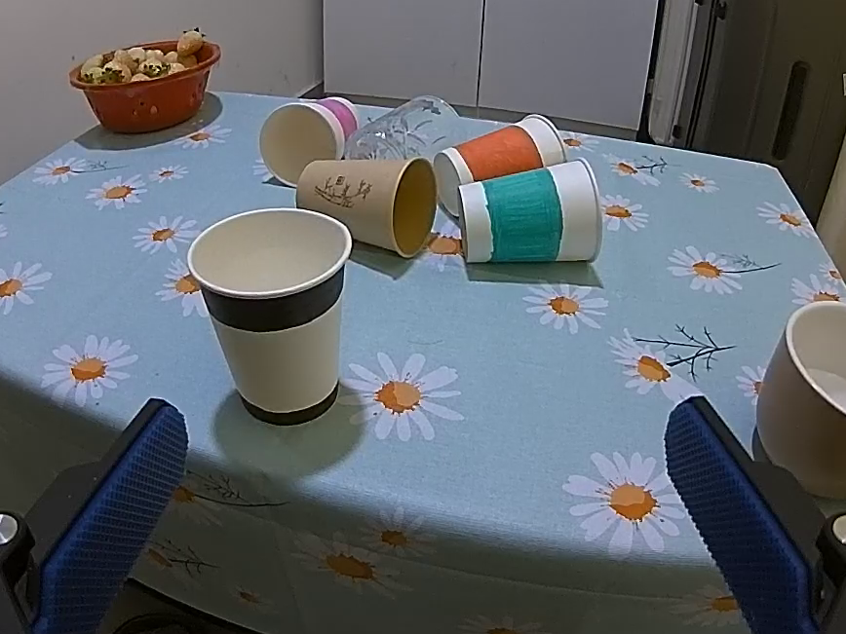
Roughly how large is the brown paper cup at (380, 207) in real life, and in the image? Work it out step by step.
Real span ≈ 9.9 cm
Edges: (299, 207), (434, 207)
Span in pixels = 434 − 299 = 135 px
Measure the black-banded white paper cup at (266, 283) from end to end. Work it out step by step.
Real span ≈ 10.6 cm
Edges: (254, 415), (273, 208)
Span in pixels = √((273 − 254)² + (415 − 208)²) = 208 px
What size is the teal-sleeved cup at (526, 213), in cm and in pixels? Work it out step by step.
Real span ≈ 9.4 cm
Edges: (462, 217), (601, 209)
Span in pixels = √((601 − 462)² + (217 − 209)²) = 139 px
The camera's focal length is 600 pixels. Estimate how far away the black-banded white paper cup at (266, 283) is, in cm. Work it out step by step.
Depth = focal length × real span ÷ span in pixels = 600 × 10.6 ÷ 208 = 30.6 cm
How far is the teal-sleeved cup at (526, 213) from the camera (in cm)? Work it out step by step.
Depth = focal length × real span ÷ span in pixels = 600 × 9.4 ÷ 139 = 40.6 cm
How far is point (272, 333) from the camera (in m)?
0.254
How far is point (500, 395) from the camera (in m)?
0.319
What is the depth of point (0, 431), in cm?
33.8
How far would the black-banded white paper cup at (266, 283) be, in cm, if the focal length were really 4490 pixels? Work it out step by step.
Depth = focal length × real span ÷ span in pixels = 4490 × 10.6 ÷ 208 = 228.8 cm
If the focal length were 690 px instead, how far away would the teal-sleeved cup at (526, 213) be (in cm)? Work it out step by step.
Depth = focal length × real span ÷ span in pixels = 690 × 9.4 ÷ 139 = 46.7 cm
